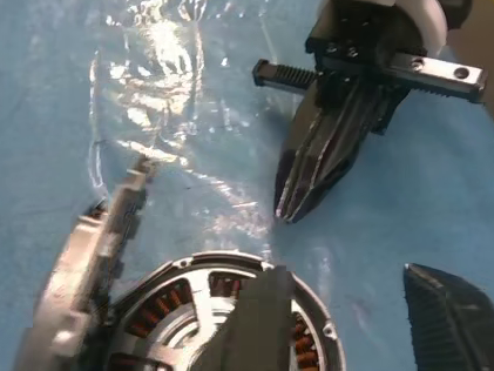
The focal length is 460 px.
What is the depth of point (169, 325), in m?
0.161
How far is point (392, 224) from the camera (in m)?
0.249
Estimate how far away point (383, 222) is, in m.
0.249
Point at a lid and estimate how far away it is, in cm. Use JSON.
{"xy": [73, 303], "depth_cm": 9.9}
